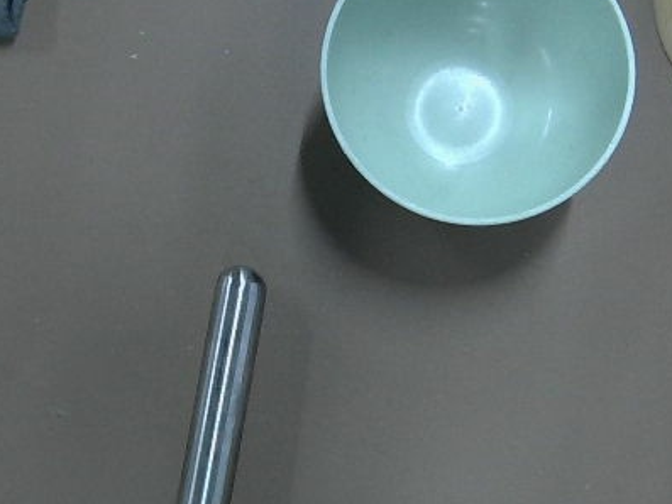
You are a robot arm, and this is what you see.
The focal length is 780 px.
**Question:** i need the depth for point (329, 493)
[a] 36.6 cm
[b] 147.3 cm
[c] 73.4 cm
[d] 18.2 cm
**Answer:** a

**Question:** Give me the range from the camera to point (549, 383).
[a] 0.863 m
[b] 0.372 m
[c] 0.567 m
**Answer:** b

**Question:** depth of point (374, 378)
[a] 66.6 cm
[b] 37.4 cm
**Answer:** b

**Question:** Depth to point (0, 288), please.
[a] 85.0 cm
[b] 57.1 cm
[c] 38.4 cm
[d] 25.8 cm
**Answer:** c

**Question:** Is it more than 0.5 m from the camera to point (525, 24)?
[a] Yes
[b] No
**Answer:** b

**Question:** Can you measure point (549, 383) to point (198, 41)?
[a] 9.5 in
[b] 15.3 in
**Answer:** a

